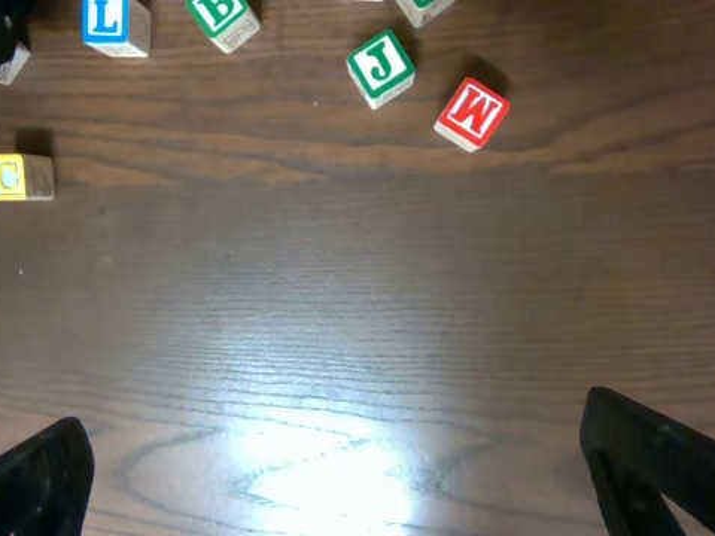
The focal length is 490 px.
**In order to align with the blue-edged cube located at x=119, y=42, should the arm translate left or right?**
left

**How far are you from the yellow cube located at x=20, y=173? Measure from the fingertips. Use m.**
0.310 m

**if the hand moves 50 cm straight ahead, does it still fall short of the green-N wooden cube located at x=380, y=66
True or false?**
false

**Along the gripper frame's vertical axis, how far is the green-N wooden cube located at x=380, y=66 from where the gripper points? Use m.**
up by 0.060 m

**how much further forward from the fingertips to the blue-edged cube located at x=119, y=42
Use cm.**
25.3 cm

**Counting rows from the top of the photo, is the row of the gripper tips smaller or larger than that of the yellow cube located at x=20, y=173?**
larger

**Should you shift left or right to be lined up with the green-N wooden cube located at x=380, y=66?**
right

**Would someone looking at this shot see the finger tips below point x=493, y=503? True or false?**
false

